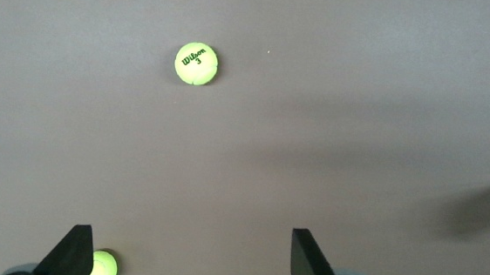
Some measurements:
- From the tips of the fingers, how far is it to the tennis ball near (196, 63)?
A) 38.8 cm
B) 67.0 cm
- A
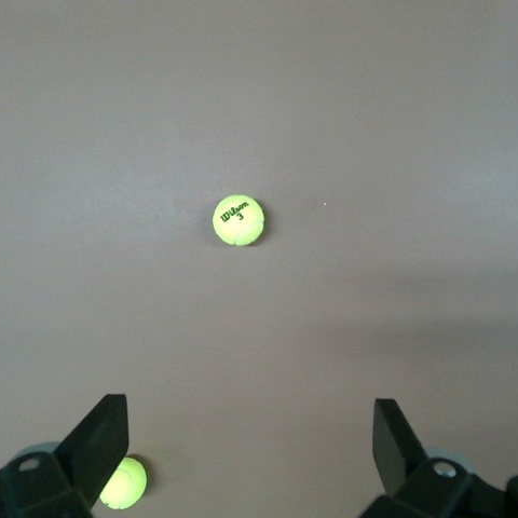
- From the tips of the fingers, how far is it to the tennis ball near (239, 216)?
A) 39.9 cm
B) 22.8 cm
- A
